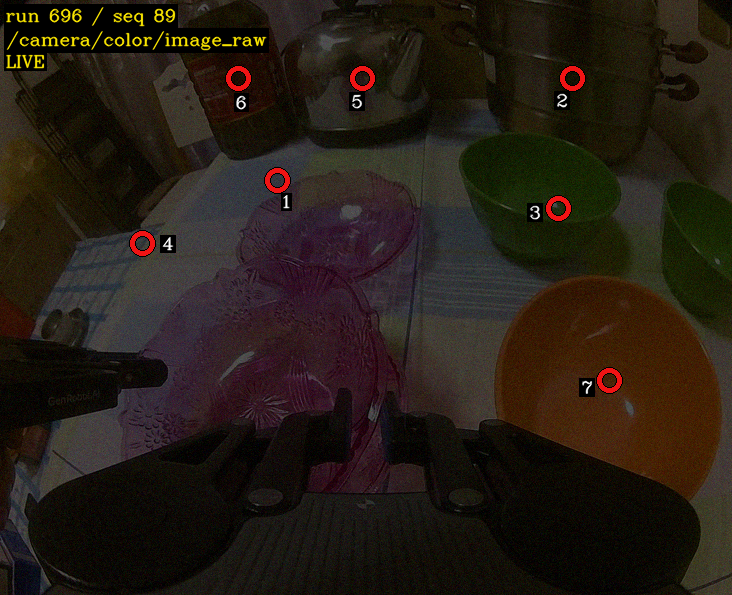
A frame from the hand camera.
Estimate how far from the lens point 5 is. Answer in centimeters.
39.7 cm.
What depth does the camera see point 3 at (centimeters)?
30.0 cm.
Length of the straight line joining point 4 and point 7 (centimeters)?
128.7 cm.
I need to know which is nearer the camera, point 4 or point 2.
Point 2.
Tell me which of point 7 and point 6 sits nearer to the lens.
Point 7.
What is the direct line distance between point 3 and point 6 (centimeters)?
48.5 cm.
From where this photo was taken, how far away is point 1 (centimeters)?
46.8 cm.
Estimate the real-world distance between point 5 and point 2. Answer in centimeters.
28.2 cm.
